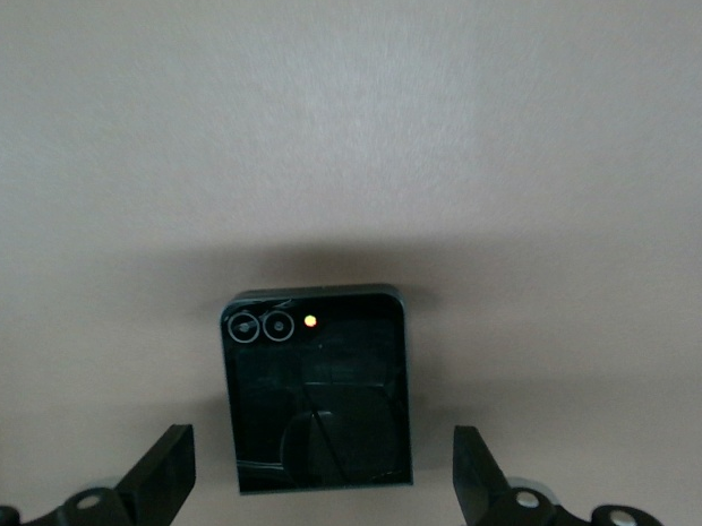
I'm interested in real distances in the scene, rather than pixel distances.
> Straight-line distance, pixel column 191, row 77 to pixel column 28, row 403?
14.9 cm.
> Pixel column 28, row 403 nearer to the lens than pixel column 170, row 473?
No.
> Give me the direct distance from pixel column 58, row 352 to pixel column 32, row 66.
11.0 cm.
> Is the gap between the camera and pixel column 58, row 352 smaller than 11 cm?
No.
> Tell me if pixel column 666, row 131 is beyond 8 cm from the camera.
Yes.
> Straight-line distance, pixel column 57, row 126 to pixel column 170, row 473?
13.1 cm.
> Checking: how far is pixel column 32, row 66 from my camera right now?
15.9 cm.
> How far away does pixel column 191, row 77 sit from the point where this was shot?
16.0 cm.
